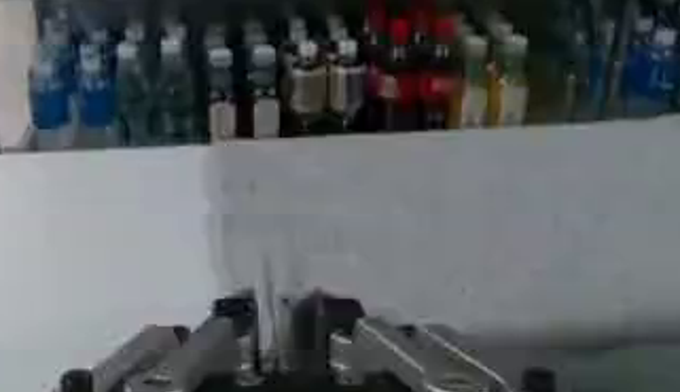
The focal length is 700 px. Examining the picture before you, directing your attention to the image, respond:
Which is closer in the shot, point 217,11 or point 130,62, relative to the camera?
point 130,62

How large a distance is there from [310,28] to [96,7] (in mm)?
406

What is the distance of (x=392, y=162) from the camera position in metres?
0.387

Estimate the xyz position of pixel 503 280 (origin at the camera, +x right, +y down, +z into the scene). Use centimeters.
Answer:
(6.6, 3.4, 30.4)

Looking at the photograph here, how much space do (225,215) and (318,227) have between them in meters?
0.045

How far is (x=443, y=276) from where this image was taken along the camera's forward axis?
11.96 inches

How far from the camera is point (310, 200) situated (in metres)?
0.348

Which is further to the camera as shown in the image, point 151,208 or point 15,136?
point 15,136

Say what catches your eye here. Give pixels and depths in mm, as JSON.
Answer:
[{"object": "grey T-shirt", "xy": [581, 248], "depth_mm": 326}]

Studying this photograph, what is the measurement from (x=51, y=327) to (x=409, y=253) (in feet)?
0.501

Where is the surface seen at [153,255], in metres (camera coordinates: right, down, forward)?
(-0.083, 0.026, 0.304)

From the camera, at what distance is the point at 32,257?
29.8cm

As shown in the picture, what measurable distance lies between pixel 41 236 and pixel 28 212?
0.079ft

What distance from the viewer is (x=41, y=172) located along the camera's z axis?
1.178 ft

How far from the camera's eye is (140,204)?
337mm

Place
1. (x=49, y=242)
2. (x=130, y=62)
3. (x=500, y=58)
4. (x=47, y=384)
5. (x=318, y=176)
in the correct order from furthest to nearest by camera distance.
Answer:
(x=500, y=58), (x=130, y=62), (x=318, y=176), (x=49, y=242), (x=47, y=384)

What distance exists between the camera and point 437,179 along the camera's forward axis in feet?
1.225

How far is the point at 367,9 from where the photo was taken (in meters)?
1.258
